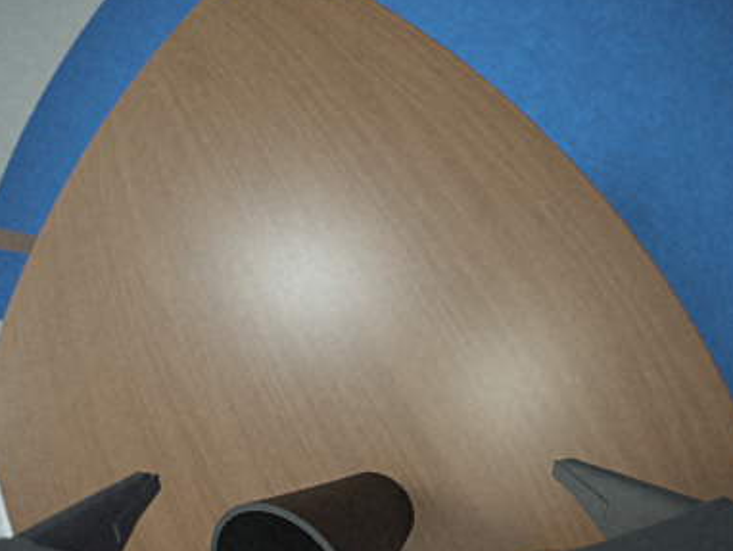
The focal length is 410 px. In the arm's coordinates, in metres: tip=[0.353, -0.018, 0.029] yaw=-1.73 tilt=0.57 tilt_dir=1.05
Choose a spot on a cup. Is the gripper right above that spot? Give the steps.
Cup: at (332, 515)
Spot straight below the gripper: (454, 423)
Error right in the image: about -0.026 m
Error up in the image: about -0.025 m
Image right, in the arm's axes = (cos(yaw), sin(yaw)) = (cos(-1.73), sin(-1.73)) = (-0.159, -0.987)
Image up, in the arm's axes = (-sin(yaw), cos(yaw)) = (0.987, -0.159)
Move = error right * image right + error up * image up = -0.026 * (-0.159, -0.987) + (-0.025) * (0.987, -0.159) = (-0.021, 0.030) m
Goal = tip + move = (0.353, -0.018) + (-0.021, 0.030) = (0.332, 0.012) m
Distance to move = sqrt((-0.021)^2 + 0.030^2) = 0.037 m
Lined up (within 0.02 m)? 0.037 >= 0.02, so no
